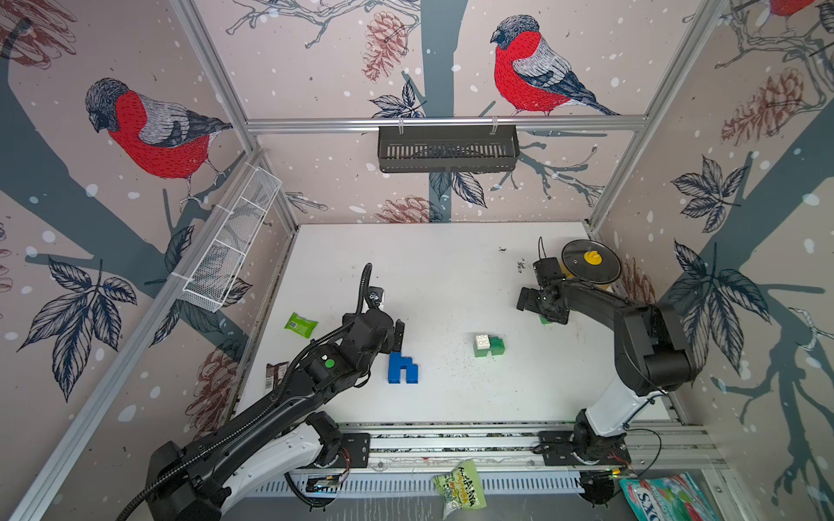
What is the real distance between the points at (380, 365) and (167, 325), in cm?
50.3
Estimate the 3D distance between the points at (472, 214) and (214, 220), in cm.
84.6
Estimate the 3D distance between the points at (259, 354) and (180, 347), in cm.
21.3
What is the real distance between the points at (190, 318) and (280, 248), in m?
0.479
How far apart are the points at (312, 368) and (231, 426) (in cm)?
13.0
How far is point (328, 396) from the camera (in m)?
0.524
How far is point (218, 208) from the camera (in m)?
0.785
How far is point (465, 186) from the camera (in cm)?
116.2
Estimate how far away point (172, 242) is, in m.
0.713
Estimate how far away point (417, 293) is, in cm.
104.5
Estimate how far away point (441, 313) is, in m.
0.980
